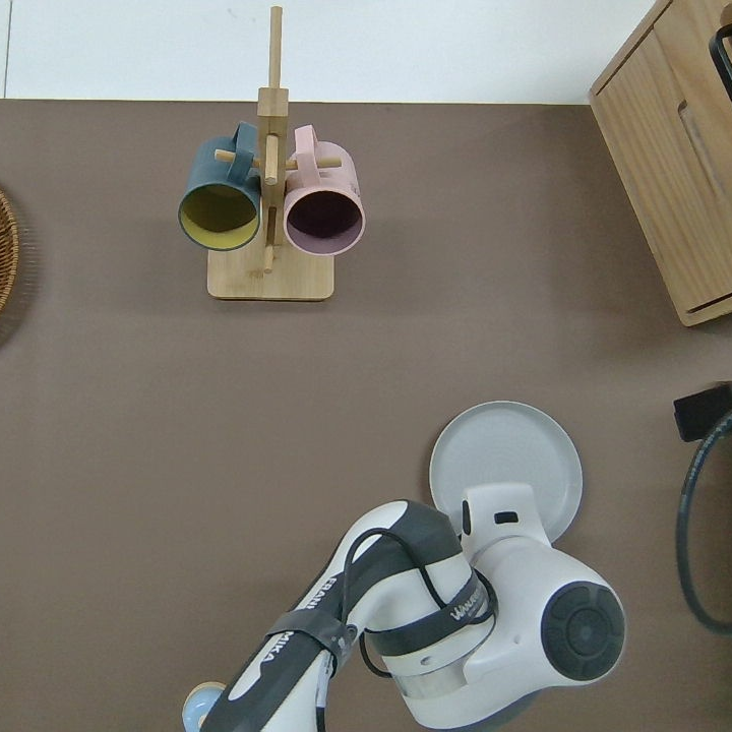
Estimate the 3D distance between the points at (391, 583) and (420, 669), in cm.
7.3
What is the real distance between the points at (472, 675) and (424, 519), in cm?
11.5
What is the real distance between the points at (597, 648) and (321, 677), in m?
0.20
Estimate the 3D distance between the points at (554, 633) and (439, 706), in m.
0.10
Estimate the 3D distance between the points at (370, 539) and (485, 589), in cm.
12.8
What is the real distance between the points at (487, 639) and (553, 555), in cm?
8.4
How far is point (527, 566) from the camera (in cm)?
54.3
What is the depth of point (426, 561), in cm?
52.3
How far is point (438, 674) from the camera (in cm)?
51.9
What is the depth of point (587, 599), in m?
0.50
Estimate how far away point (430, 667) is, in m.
0.52
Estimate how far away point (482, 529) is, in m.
0.64
